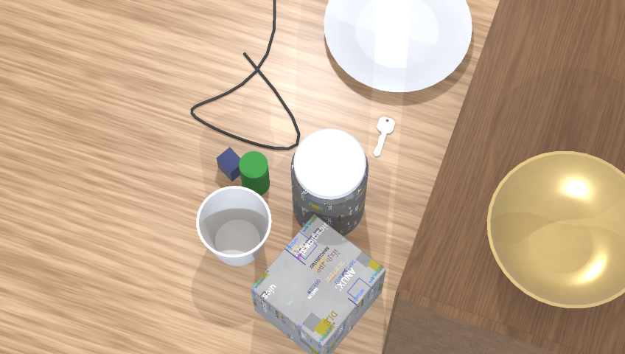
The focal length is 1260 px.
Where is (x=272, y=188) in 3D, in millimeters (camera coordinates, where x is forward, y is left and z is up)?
(1512, 48, -14)

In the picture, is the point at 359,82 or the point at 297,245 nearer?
the point at 297,245

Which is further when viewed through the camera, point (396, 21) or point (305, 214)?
point (396, 21)

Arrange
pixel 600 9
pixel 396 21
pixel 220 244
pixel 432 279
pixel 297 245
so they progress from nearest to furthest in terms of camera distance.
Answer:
pixel 432 279 → pixel 600 9 → pixel 297 245 → pixel 220 244 → pixel 396 21

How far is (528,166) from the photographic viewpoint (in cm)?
117.5

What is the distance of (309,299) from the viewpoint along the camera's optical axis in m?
1.36

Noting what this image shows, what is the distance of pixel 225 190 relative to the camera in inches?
56.34

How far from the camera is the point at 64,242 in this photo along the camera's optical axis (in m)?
1.49

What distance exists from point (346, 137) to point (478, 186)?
0.678 ft

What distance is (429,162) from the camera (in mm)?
1523

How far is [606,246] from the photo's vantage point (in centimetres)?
118.6

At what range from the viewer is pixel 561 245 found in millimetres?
1189

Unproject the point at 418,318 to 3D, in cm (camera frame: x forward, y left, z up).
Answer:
(121.9, -10.2, -13.6)

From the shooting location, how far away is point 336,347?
144.2cm

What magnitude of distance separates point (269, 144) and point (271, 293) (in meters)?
0.23

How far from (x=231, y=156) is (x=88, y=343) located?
272mm

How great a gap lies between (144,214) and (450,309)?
18.52 inches
